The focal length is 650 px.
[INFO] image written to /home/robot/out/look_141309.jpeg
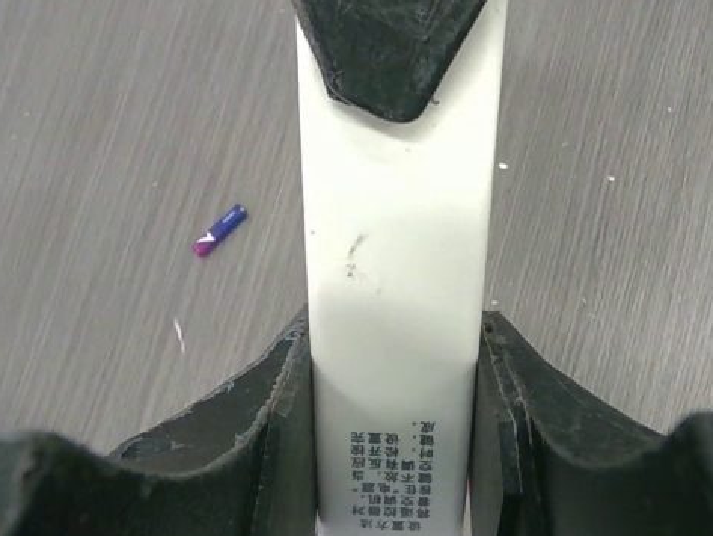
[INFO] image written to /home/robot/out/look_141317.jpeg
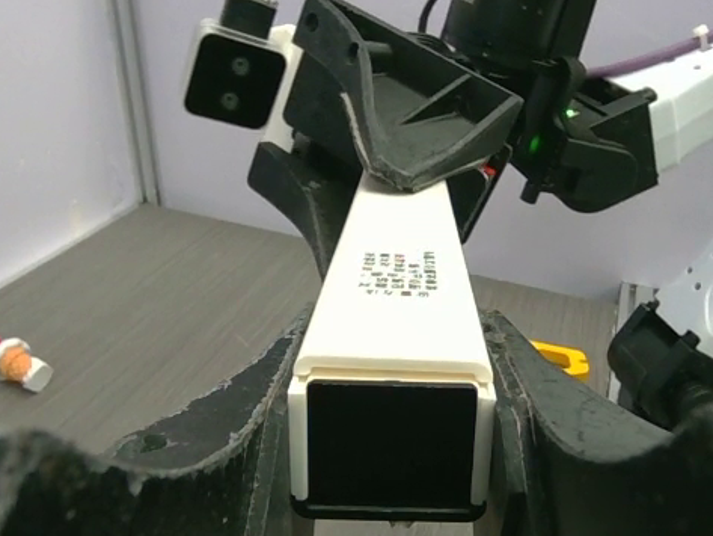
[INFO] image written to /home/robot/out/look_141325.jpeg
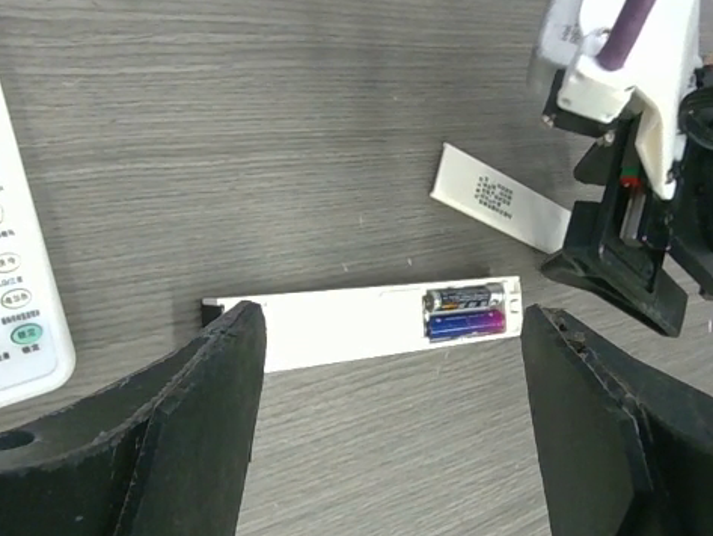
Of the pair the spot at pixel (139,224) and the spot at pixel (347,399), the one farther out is the spot at pixel (347,399).
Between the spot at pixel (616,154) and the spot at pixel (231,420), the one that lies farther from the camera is the spot at pixel (616,154).
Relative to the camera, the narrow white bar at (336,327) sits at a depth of twenty-six centimetres.
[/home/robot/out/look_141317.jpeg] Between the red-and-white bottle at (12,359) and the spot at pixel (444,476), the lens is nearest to the spot at pixel (444,476).
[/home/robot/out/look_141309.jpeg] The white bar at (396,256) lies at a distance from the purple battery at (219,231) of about thirty-five centimetres.
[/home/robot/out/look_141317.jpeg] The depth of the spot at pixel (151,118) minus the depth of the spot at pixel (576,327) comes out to twenty-four centimetres.
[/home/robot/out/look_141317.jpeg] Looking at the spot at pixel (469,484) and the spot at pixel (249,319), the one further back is the spot at pixel (249,319).
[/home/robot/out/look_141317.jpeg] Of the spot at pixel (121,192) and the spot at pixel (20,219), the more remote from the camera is the spot at pixel (121,192).
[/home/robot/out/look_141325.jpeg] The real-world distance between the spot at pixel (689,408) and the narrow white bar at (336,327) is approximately nineteen centimetres.
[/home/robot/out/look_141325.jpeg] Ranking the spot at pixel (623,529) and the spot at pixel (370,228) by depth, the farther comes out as the spot at pixel (370,228).
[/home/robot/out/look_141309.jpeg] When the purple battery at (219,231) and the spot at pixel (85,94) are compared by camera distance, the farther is the spot at pixel (85,94).
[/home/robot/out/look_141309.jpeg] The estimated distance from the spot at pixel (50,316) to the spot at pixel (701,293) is forty-four centimetres.
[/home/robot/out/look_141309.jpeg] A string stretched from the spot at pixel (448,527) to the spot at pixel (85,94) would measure fifty centimetres.
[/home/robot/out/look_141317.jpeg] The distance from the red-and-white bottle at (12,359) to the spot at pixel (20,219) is twenty-seven centimetres.
